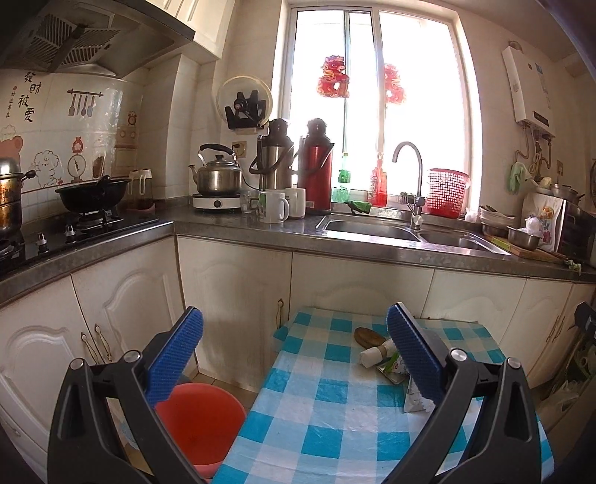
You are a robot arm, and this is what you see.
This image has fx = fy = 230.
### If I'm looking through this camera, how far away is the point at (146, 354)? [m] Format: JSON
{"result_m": 0.068}

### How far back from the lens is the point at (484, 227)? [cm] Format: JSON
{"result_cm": 81.9}

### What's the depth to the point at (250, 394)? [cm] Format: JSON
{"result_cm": 84.2}

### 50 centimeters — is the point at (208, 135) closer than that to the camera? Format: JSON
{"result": false}

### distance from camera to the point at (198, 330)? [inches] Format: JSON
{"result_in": 4.2}

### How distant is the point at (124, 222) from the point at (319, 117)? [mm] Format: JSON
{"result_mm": 1077}

